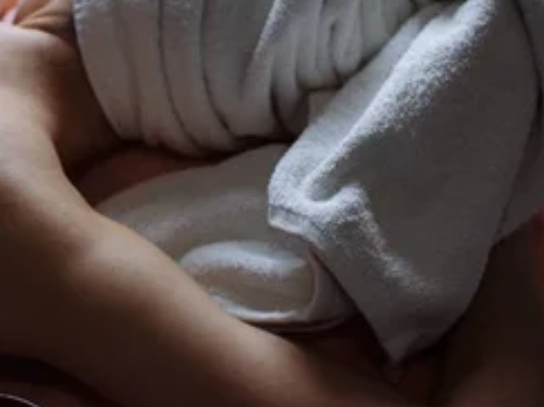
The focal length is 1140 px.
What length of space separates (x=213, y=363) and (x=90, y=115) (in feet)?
0.91

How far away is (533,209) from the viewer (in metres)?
0.92

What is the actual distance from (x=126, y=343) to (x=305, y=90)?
0.28m

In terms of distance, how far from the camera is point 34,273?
2.50 ft

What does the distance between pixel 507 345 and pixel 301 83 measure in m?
0.26

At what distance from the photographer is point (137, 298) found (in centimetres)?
76

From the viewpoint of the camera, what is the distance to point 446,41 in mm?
846

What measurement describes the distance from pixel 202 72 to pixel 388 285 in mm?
232

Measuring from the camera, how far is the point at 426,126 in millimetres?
835

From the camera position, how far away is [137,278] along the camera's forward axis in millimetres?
770

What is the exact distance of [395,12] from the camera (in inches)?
36.4

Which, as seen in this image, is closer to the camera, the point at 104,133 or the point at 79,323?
the point at 79,323

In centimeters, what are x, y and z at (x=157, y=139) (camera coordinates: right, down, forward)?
(-10, -6, 98)

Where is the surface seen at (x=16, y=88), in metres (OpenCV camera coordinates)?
(-0.20, -0.09, 0.87)

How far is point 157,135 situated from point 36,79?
0.42 ft

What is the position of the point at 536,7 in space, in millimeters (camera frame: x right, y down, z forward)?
(188, -141, 850)

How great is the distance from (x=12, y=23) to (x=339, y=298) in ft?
1.29

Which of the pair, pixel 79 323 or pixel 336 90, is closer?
pixel 79 323

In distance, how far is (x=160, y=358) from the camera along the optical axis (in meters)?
0.76

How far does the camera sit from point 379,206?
32.6 inches
